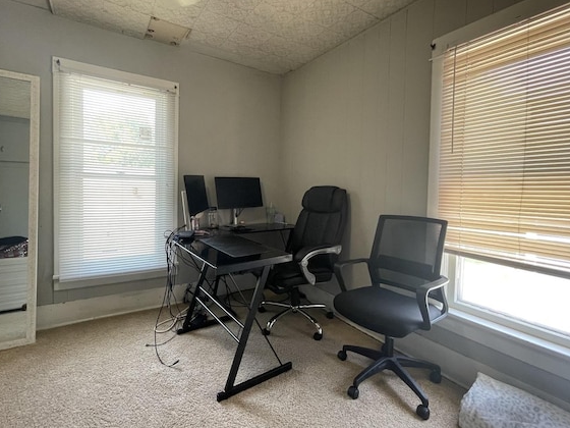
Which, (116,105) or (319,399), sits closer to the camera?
(319,399)

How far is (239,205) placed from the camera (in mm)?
3137

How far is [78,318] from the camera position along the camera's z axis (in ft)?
8.14

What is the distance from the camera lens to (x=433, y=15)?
199 cm

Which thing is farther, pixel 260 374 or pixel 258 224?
pixel 258 224

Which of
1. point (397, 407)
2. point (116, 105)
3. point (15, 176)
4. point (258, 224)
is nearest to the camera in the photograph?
point (397, 407)

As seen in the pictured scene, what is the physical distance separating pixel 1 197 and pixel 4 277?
2.09ft

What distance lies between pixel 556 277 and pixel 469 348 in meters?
0.66

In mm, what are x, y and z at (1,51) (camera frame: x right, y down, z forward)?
(-2252, -1289, 2016)

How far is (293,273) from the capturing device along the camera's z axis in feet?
7.90

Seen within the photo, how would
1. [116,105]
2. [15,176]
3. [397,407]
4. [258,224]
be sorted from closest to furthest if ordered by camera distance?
[397,407] < [15,176] < [116,105] < [258,224]

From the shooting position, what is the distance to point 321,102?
295 cm

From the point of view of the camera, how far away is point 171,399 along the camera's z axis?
1639mm

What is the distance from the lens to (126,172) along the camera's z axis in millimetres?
2586

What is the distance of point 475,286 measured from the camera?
197cm

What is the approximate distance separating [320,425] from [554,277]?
1511mm

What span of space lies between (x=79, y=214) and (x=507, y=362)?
3.34 m

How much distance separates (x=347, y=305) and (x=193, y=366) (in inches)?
45.1

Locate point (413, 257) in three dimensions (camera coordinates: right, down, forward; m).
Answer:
(0.94, 0.31, 2.11)

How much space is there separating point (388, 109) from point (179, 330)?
8.39 feet

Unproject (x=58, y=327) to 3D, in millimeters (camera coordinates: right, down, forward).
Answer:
(-1994, 993, 2370)

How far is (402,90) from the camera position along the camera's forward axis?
2.20 meters
